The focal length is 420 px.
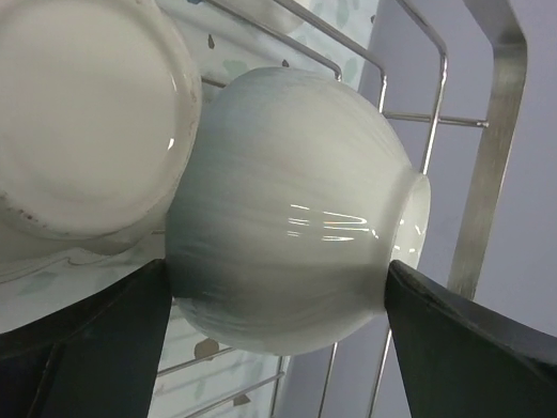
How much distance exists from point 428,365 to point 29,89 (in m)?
0.105

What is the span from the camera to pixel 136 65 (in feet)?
0.296

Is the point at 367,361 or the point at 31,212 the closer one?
the point at 31,212

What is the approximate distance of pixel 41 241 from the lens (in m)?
0.085

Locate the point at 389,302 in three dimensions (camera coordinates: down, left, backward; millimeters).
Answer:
(31, -37, -138)

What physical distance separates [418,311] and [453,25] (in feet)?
0.944

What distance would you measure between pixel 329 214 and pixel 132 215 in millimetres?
54

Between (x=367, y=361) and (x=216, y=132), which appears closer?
(x=216, y=132)

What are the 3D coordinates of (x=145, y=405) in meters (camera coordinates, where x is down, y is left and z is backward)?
(0.057, 0.038, -0.120)

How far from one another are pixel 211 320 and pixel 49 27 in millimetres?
90

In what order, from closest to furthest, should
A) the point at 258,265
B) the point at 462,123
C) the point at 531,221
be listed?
1. the point at 258,265
2. the point at 462,123
3. the point at 531,221

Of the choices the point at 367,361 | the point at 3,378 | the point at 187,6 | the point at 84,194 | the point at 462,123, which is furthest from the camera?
the point at 367,361

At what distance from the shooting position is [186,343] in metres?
0.217

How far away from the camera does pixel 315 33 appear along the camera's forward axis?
0.244 metres

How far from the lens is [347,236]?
122mm

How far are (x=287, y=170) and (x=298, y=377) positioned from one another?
0.796ft

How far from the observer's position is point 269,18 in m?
0.200

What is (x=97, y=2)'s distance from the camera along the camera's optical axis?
0.271 feet

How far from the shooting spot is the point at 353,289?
125 millimetres

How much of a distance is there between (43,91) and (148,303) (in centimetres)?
6.7

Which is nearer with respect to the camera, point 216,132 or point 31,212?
point 31,212

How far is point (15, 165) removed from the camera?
0.247 ft

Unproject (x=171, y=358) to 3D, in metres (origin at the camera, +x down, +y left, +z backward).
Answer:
(0.076, 0.054, -0.211)
